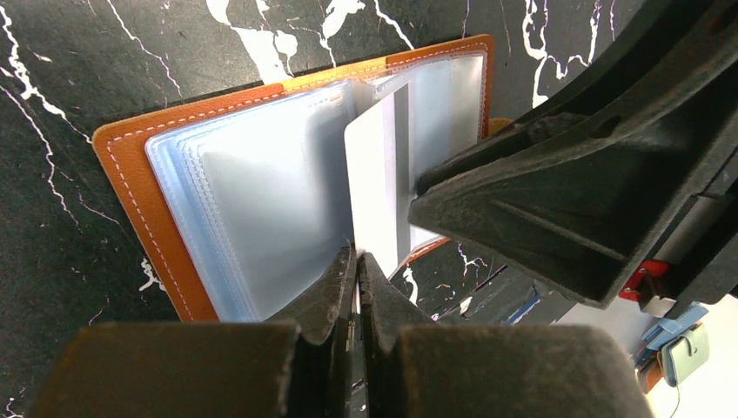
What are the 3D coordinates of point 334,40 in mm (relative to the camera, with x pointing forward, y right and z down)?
(133, -10, -61)

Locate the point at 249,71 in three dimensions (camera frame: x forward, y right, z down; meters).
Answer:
(0.121, -0.037, -0.046)

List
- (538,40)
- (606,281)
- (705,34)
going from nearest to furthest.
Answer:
(705,34) → (606,281) → (538,40)

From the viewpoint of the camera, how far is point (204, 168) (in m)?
0.12

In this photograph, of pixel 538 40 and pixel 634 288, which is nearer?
pixel 634 288

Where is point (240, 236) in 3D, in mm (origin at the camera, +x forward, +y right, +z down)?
(137, -44, 9)

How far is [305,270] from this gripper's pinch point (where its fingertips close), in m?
0.03

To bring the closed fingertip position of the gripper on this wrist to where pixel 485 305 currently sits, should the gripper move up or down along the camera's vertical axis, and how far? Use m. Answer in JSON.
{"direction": "down", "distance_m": 0.050}

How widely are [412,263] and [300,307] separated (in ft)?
0.42

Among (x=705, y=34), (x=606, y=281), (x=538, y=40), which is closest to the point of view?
(x=705, y=34)

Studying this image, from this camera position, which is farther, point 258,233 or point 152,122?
point 258,233

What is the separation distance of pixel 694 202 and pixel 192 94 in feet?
0.50

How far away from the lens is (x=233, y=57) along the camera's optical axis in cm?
11.7

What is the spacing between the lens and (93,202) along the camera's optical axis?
111mm

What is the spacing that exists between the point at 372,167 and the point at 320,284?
0.190 feet

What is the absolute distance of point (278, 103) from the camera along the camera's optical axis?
0.417 feet

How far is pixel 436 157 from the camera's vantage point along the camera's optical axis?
6.98 inches

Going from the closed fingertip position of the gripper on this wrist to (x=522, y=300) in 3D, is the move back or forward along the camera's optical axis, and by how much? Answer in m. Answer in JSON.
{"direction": "forward", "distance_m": 0.161}

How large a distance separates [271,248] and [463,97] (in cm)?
10.9

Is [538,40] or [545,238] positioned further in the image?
[538,40]

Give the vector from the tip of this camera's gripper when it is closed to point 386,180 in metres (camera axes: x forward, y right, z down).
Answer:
(0.007, 0.013, -0.031)

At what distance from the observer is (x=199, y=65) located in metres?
0.11

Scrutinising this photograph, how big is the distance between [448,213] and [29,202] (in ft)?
0.44

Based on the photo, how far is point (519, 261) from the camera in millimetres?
146

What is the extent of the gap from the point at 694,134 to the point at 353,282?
10.1cm

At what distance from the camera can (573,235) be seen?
5.09 inches

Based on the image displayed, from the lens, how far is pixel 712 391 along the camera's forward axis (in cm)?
72.4
